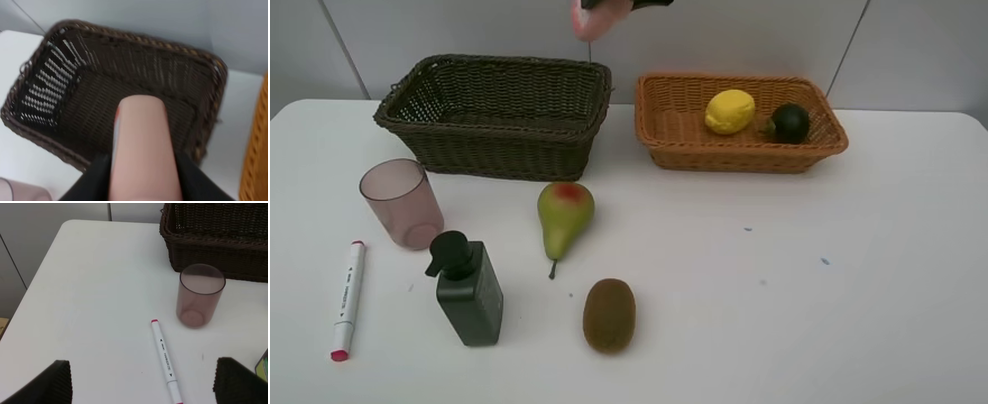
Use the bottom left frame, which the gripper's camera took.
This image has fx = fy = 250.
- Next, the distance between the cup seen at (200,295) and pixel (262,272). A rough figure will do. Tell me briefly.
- Around 7 inches, point to point.
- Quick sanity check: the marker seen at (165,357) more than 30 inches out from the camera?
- No
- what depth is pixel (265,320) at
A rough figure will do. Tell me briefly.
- It's roughly 16 inches from the lens.
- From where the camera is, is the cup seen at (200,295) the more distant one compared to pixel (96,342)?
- No
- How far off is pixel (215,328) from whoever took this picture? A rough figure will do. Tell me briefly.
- 16 inches or so.
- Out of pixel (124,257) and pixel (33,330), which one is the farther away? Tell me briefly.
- Pixel (124,257).
